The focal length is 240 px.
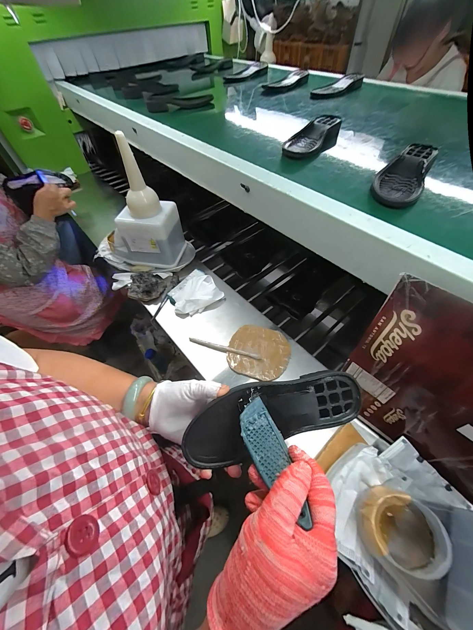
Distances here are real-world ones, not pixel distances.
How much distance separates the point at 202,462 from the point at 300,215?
1.328 feet

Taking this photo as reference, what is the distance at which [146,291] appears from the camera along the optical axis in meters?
0.71

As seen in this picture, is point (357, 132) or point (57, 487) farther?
point (357, 132)

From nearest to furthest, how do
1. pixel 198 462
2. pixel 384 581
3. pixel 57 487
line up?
pixel 57 487, pixel 198 462, pixel 384 581

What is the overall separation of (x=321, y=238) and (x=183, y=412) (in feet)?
1.17

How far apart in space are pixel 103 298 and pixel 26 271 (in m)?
0.36

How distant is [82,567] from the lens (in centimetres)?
16.2

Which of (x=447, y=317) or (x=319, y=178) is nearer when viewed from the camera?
(x=447, y=317)

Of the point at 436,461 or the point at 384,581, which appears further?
the point at 436,461

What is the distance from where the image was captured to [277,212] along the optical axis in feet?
1.51

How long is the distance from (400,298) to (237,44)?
81.66 inches

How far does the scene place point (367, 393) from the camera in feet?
1.48

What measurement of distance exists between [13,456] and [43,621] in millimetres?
97

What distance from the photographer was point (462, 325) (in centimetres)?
28.5

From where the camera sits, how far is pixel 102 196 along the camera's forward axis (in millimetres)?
1351

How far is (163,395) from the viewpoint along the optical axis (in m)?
0.30

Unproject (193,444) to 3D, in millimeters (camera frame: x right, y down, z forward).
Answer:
(-49, 147, 268)

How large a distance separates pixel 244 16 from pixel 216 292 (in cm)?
189.1

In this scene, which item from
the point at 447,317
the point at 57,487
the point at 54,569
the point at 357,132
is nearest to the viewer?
the point at 54,569

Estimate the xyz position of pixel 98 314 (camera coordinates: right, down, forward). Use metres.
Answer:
(-0.678, -0.001, 1.158)

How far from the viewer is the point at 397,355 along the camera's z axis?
364mm

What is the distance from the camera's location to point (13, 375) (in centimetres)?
21.7

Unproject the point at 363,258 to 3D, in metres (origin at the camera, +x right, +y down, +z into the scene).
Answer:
(0.201, -0.090, 0.372)
